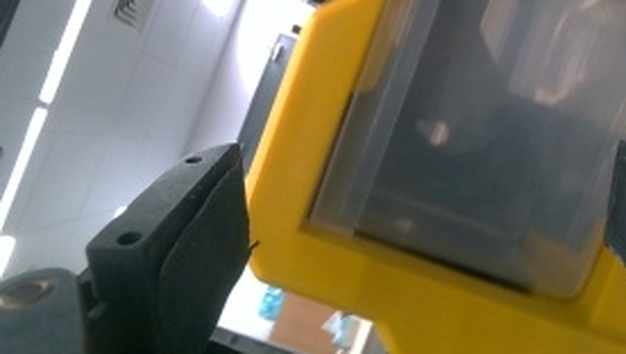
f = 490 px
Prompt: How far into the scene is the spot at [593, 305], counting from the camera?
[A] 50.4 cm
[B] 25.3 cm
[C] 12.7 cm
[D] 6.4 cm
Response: C

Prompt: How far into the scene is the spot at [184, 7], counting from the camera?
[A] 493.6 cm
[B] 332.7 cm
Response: B

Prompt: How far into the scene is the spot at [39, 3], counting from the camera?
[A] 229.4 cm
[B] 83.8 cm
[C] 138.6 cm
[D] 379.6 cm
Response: A

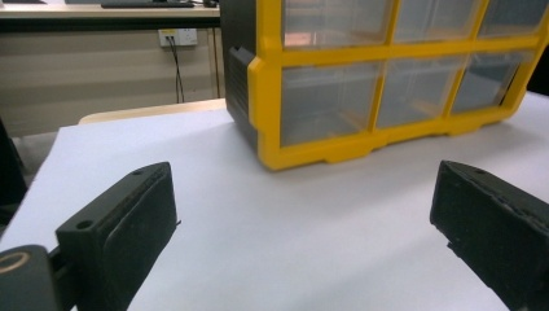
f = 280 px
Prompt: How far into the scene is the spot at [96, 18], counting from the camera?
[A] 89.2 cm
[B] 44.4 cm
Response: A

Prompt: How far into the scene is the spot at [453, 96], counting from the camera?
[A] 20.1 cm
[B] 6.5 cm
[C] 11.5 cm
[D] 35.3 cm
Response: D

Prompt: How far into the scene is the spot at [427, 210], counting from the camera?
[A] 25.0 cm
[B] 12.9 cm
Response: A

